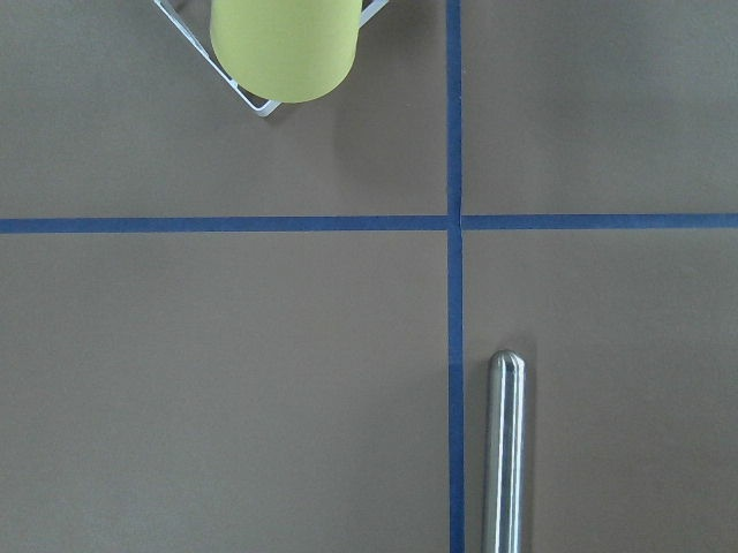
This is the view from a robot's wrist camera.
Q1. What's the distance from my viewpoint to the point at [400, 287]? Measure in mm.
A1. 357 mm

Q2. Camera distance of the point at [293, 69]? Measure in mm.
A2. 259 mm

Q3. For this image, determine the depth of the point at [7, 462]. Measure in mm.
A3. 360 mm

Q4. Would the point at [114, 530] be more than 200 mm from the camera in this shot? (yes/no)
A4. yes

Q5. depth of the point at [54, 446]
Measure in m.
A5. 0.359 m

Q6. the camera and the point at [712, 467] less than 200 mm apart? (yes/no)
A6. no

